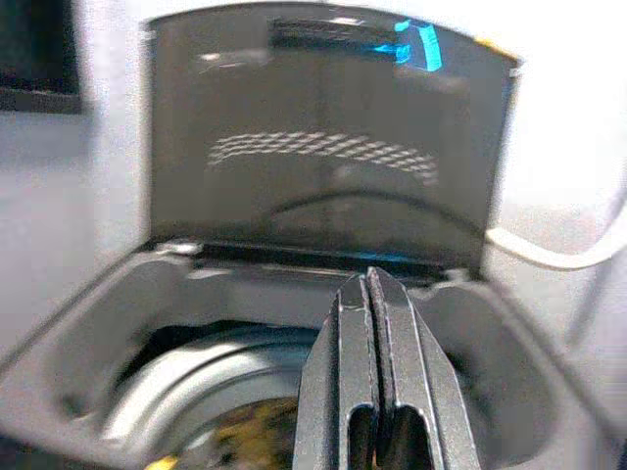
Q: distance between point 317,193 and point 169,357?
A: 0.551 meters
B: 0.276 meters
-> B
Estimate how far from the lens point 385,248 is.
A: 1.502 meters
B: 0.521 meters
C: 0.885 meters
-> B
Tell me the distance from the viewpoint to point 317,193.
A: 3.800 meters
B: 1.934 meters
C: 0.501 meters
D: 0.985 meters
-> C
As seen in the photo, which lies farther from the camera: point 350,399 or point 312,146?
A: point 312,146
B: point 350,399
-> A
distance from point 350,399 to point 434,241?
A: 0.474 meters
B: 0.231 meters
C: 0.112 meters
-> A
